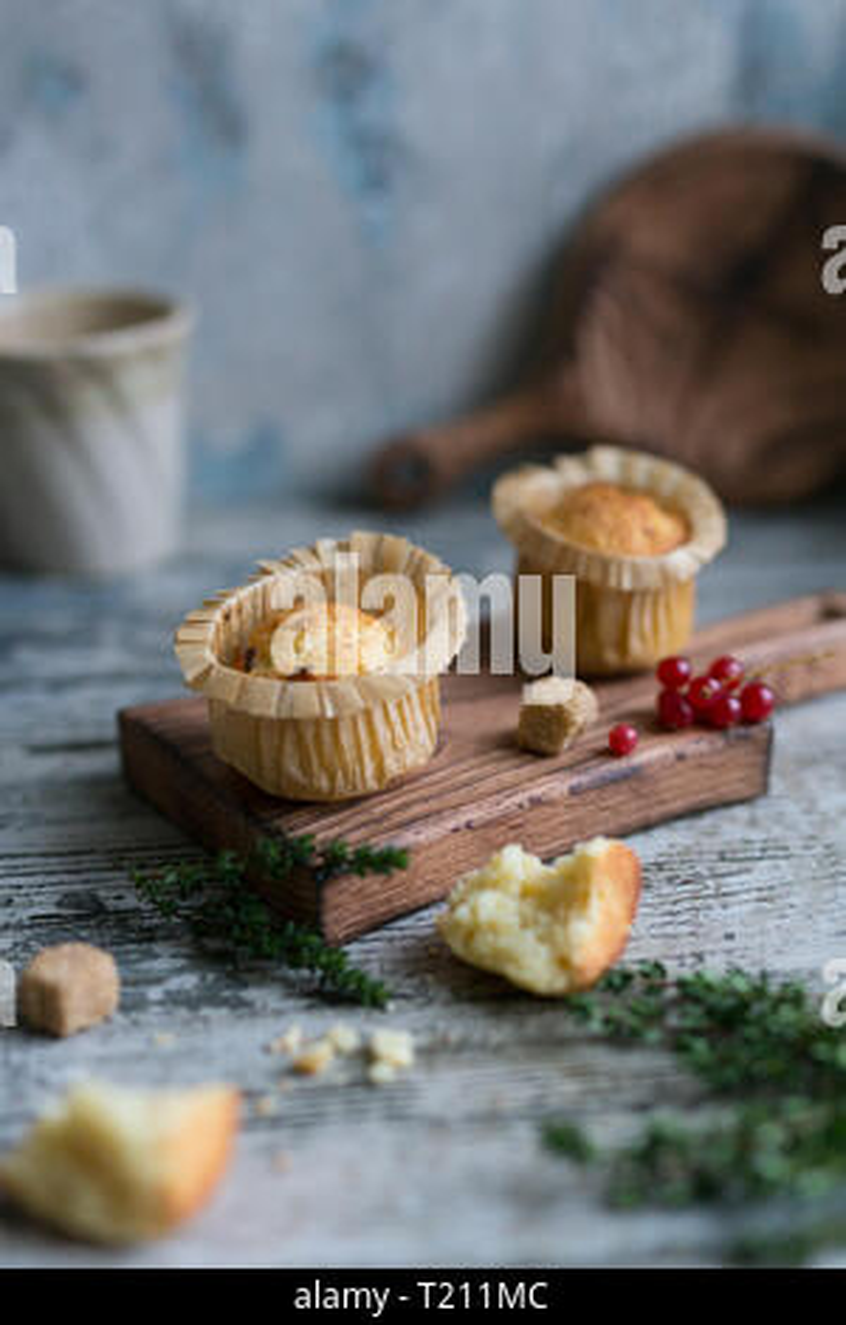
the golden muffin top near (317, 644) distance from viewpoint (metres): 0.572
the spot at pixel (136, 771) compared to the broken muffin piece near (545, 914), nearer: broken muffin piece near (545, 914)
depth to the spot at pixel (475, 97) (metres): 0.808
